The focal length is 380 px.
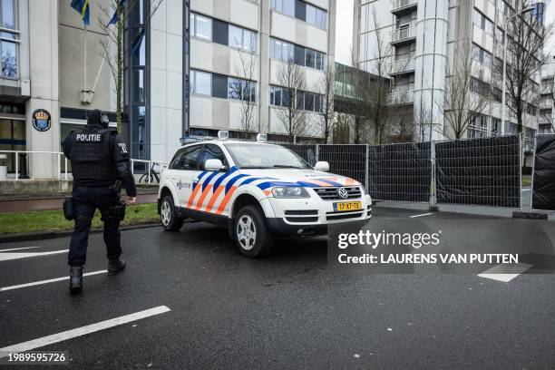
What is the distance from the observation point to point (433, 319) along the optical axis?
342 cm

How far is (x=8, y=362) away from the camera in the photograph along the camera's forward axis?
270 cm

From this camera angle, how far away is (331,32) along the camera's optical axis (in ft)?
101

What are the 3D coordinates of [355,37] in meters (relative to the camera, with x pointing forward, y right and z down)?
(41.81, 8.43, -16.03)

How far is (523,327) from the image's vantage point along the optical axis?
10.6 ft

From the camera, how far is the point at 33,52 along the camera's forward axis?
1650 cm

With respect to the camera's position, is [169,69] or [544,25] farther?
[169,69]

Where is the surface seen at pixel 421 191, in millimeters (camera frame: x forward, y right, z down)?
(11281, 4218, 200)

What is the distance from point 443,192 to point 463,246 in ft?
15.8

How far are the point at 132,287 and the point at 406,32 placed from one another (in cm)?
3911

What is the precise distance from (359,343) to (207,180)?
4329 millimetres

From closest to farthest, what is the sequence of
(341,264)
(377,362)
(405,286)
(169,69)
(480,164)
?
(377,362), (405,286), (341,264), (480,164), (169,69)

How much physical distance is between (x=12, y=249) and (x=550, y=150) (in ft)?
37.5

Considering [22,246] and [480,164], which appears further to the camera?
[480,164]

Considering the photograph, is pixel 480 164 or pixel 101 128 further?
pixel 480 164

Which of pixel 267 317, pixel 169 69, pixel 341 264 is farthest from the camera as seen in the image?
pixel 169 69

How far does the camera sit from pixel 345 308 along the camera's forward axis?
12.1 feet

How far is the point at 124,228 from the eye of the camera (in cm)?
820

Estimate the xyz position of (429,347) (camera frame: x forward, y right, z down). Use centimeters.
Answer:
(288, 114, 122)

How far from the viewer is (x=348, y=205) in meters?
5.57

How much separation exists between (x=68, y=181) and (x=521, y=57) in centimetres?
1838

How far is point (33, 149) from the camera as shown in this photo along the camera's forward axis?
667 inches

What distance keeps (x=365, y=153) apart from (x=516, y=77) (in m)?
8.43
